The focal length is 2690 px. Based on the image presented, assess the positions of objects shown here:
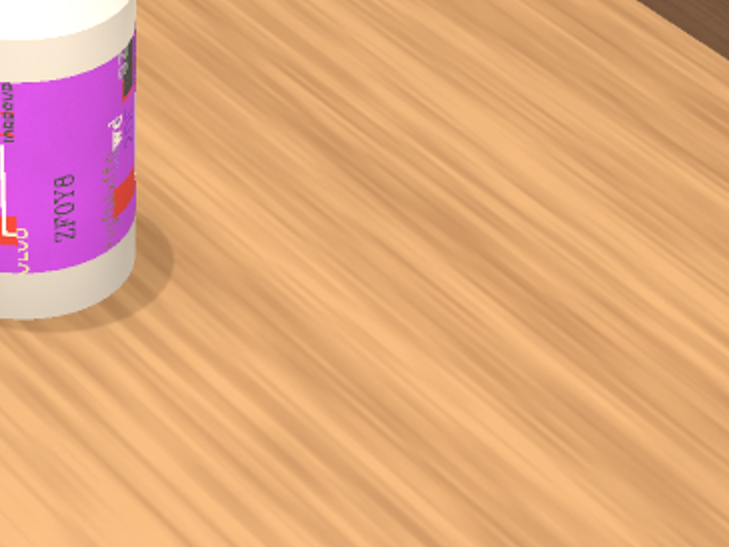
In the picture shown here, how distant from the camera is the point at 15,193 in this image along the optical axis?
68.3 cm

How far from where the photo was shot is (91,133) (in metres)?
0.681

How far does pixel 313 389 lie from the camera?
690 millimetres

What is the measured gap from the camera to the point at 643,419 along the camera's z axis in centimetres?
68.7

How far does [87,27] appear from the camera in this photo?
2.173 feet

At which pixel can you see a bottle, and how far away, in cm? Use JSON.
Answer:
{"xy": [21, 91], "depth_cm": 66.5}

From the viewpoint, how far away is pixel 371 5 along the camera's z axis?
2.773 feet

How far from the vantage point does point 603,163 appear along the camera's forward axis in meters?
0.781

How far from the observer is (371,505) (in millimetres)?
655
